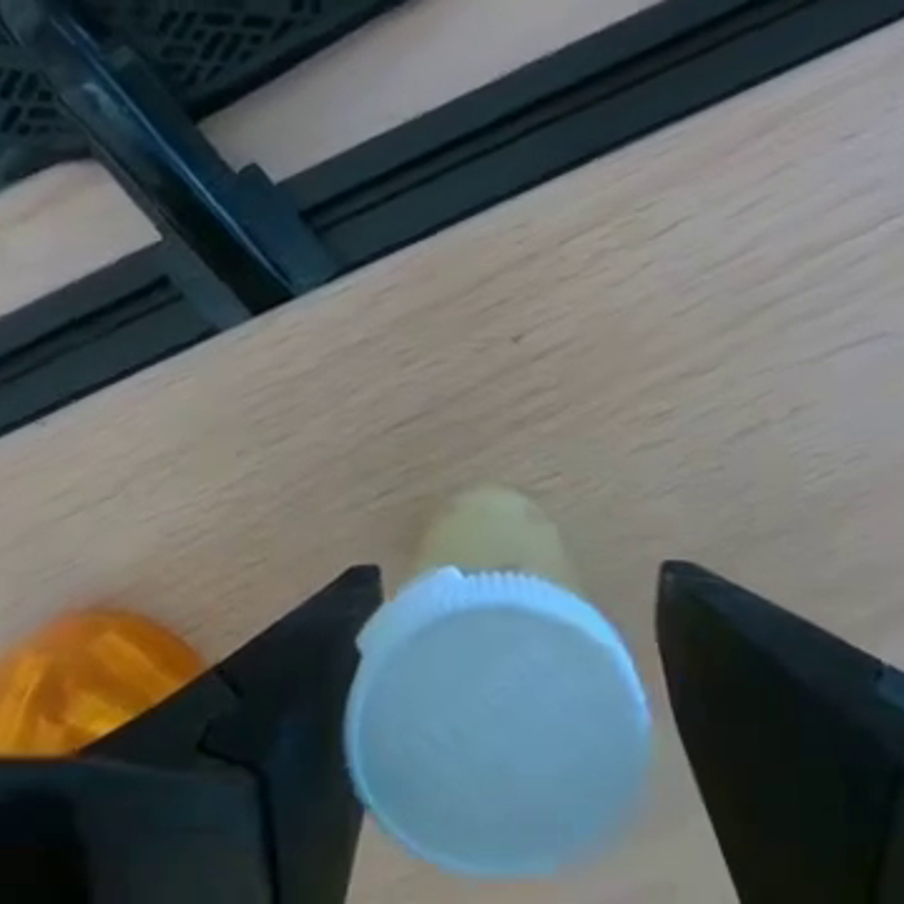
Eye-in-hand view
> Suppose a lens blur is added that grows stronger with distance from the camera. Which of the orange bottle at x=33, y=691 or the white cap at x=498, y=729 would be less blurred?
The white cap
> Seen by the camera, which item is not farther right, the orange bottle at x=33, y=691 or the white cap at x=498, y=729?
The orange bottle
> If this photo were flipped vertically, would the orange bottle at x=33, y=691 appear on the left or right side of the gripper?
Left
